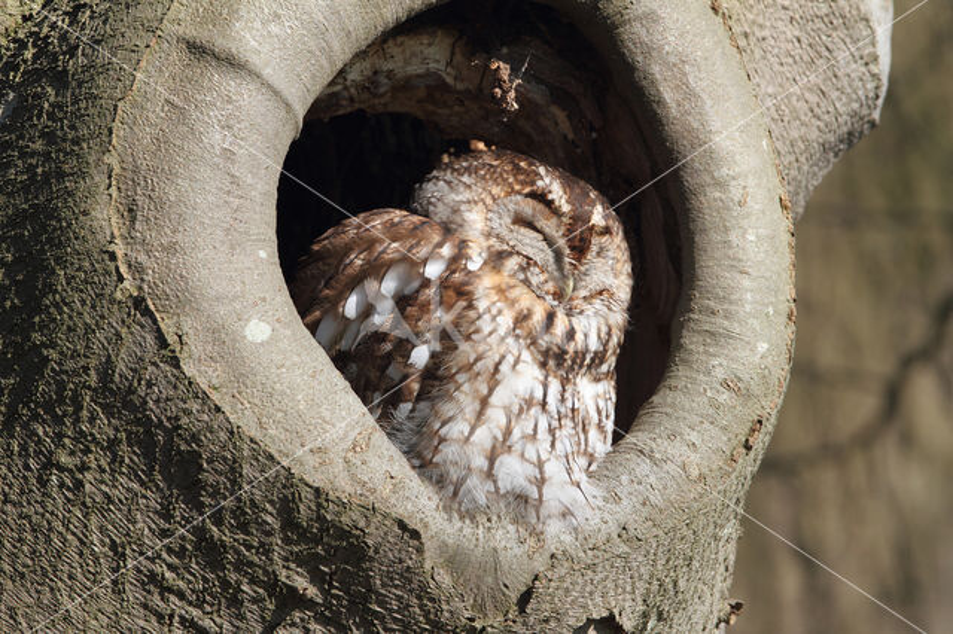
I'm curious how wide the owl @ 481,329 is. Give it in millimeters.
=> 182 mm
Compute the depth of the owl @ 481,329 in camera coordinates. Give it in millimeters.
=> 800 mm
